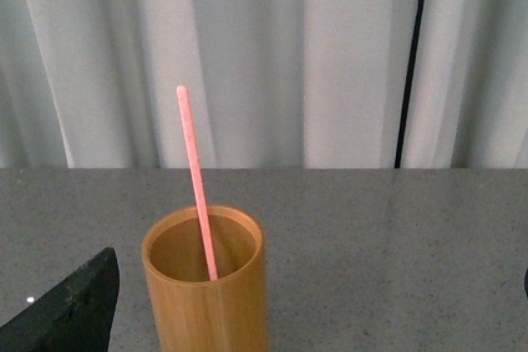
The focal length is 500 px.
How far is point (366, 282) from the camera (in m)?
0.47
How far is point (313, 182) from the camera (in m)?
0.62
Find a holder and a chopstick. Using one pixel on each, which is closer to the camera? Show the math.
Holder: pixel (208, 326), depth ≈ 31.4 cm
Chopstick: pixel (198, 183), depth ≈ 35.5 cm
Compare the depths: 31.4 < 35.5
Closer: holder
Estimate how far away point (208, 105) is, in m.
0.60
